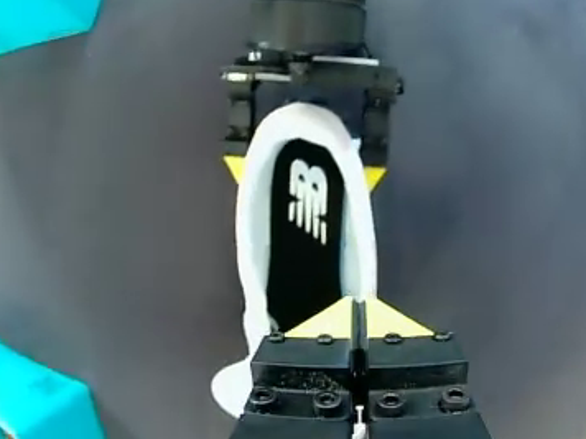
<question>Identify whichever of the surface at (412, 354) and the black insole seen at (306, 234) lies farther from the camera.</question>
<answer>The black insole seen at (306, 234).</answer>
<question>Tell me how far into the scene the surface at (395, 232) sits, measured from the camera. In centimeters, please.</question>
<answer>29.6 centimeters.</answer>
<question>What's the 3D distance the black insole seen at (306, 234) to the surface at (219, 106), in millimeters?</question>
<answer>145 millimeters.</answer>
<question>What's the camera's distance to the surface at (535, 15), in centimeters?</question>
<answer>26.9 centimeters.</answer>
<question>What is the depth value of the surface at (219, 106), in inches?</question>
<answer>12.1 inches.</answer>
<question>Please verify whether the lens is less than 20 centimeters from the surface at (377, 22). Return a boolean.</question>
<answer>False</answer>
